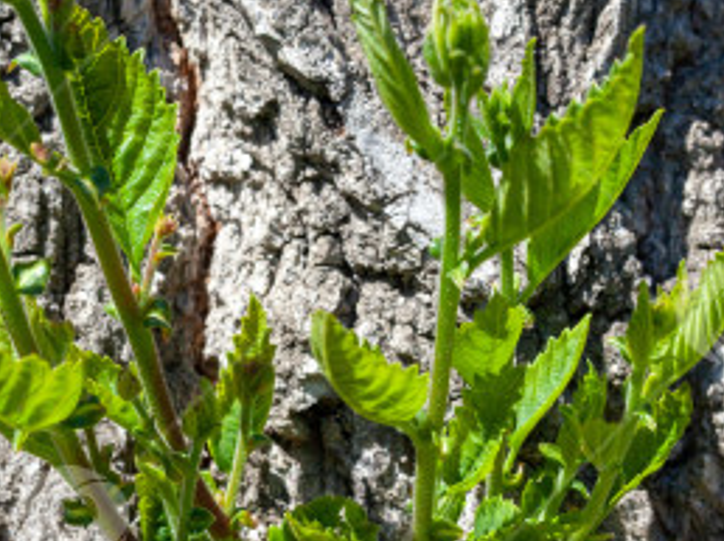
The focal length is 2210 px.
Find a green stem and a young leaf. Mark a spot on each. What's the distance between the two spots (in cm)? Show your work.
Green stem: pixel (136, 318), depth ≈ 35.8 cm
Young leaf: pixel (124, 130), depth ≈ 36.2 cm
Gap in the image plane ≈ 3.1 cm
Depth gap = 36.2 − 35.8 = 0.4 cm
Total distance = √(gap in the image plane² + depth gap²) = √(3.1² + 0.4²) = 3.1 cm
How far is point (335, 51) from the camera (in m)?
0.41
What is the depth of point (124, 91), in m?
0.36
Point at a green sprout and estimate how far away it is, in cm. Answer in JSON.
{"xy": [127, 421], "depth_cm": 36.8}
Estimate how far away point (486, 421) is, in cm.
36.8
